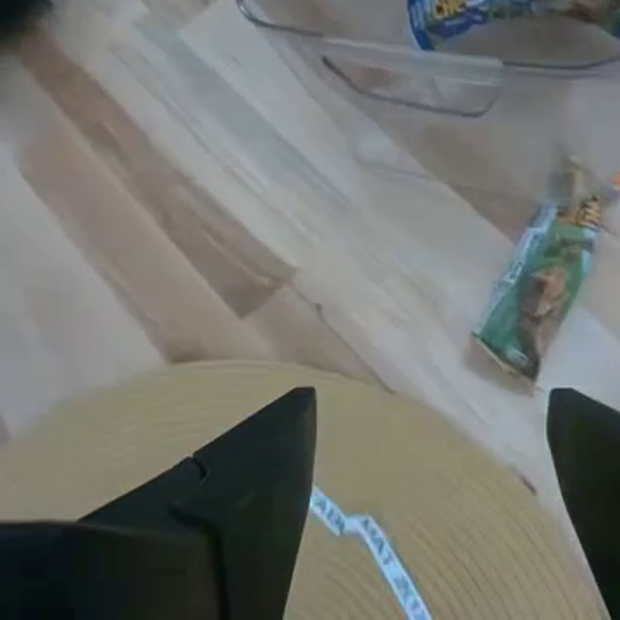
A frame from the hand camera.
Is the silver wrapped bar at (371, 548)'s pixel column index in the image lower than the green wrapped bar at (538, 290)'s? Yes
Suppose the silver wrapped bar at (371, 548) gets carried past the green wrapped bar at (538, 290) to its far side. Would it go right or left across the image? Right
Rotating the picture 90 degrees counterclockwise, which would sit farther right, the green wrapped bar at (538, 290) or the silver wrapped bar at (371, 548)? The silver wrapped bar
